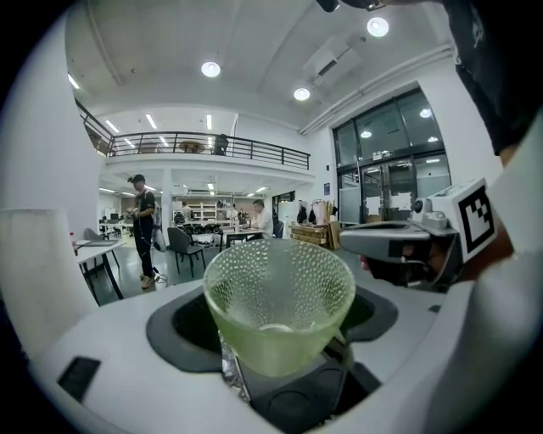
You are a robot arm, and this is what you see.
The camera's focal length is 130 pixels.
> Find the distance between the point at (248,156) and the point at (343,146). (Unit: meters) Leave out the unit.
3.50
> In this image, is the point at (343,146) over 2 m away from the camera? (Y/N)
Y
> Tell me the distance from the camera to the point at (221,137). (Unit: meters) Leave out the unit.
3.67
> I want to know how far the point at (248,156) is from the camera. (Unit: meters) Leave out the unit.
4.20
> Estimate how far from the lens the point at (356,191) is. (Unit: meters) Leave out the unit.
3.72
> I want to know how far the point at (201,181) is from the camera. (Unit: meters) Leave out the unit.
4.72
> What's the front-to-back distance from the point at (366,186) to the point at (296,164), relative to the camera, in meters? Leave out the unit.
1.57
